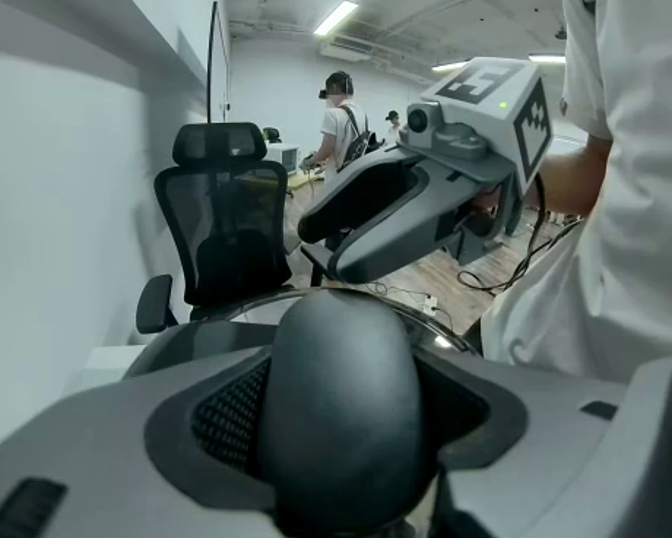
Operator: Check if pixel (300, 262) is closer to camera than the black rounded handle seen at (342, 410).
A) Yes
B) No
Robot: B
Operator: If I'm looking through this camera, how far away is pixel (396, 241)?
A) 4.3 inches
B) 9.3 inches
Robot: A
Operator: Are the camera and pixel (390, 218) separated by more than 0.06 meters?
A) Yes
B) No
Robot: A
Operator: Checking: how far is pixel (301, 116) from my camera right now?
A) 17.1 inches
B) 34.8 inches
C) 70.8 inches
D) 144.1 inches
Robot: D
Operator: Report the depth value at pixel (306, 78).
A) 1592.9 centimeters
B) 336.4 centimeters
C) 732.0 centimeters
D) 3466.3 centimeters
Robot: B
